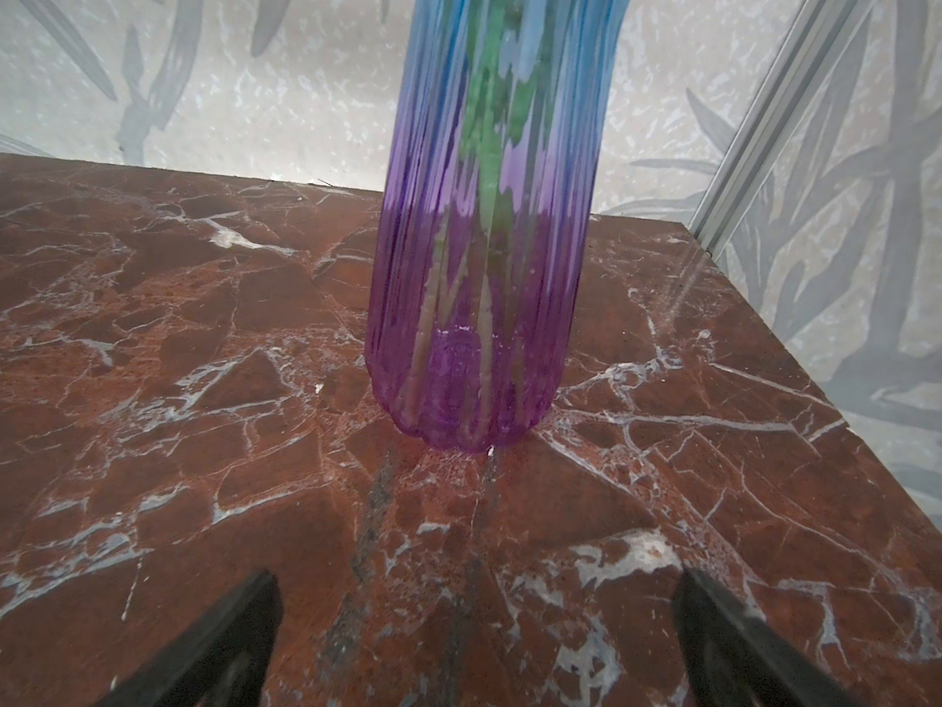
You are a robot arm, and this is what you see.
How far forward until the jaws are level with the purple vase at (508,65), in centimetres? 7.3 centimetres.
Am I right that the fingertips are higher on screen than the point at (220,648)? Yes.
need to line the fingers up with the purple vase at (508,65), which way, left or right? Right.
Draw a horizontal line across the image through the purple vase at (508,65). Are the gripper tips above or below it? Below.
